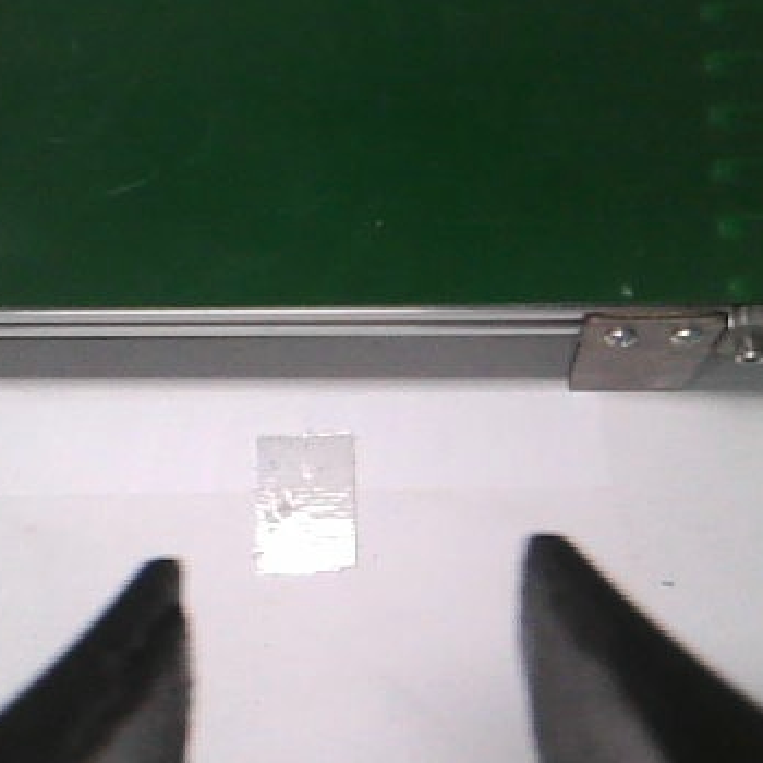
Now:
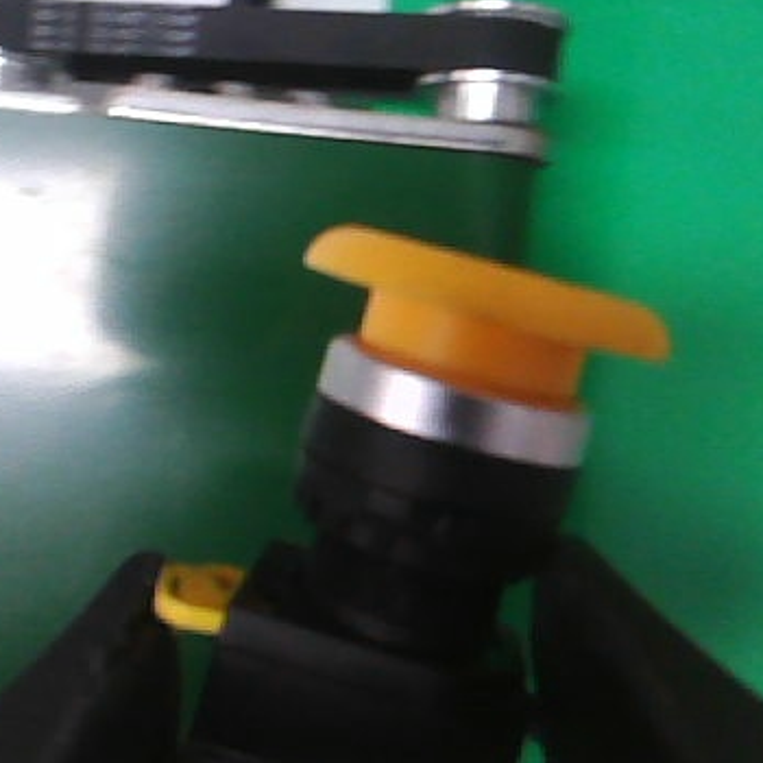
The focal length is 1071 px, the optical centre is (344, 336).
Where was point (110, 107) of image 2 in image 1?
out of view
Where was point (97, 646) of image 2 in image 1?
on the gripper
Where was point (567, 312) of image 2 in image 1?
out of view
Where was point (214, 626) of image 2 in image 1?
on the gripper
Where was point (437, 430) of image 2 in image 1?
out of view
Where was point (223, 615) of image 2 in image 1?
on the gripper
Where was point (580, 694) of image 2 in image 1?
on the gripper
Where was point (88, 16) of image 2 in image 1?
out of view
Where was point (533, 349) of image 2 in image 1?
out of view
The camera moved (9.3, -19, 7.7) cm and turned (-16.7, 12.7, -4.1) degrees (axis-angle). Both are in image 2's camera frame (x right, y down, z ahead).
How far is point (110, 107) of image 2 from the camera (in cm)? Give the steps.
Match in image 1: out of view, so can't triangulate
Estimated depth ≈ 18.6 cm
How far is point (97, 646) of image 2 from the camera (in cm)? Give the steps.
Match in image 1: it moves with the camera, so can't triangulate
Estimated depth ≈ 9.5 cm
